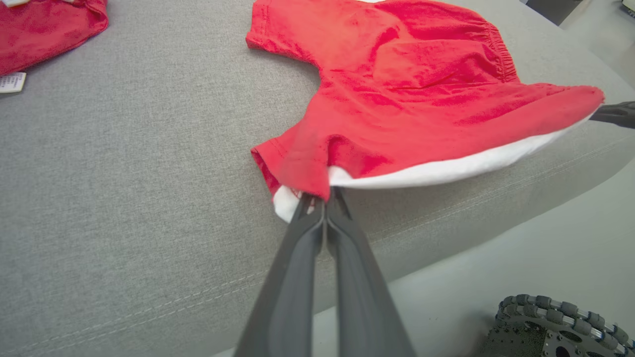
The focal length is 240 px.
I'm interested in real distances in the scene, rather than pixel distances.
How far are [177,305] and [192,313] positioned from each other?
0.040ft

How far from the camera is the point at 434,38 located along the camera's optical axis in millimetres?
313

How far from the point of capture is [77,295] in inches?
6.03

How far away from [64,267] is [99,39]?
0.243m

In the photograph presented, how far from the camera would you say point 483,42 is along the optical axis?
286mm

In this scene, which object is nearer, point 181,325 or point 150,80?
point 181,325

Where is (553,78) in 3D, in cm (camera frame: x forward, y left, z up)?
(35.3, -36.2, 14.3)

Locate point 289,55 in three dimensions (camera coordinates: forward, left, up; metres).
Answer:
(0.269, 0.031, 0.129)

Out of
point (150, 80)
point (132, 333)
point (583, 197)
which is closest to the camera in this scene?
point (132, 333)

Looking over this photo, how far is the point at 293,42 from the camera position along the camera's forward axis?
267 millimetres

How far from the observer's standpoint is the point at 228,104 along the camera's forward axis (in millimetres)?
230

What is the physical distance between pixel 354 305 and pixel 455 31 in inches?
14.22

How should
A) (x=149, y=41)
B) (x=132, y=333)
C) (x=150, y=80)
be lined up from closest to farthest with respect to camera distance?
(x=132, y=333), (x=150, y=80), (x=149, y=41)

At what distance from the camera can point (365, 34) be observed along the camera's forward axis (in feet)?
0.973

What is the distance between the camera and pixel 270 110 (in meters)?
0.234

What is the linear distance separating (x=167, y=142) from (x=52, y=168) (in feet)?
0.288

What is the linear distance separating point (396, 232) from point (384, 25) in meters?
0.256

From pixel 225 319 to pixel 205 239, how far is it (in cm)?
6.3

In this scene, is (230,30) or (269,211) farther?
(230,30)

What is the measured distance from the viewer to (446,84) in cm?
28.1

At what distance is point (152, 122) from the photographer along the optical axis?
20.9 centimetres

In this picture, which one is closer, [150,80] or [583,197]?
[150,80]

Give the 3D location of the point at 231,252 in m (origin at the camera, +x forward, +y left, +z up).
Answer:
(0.183, 0.065, -0.062)
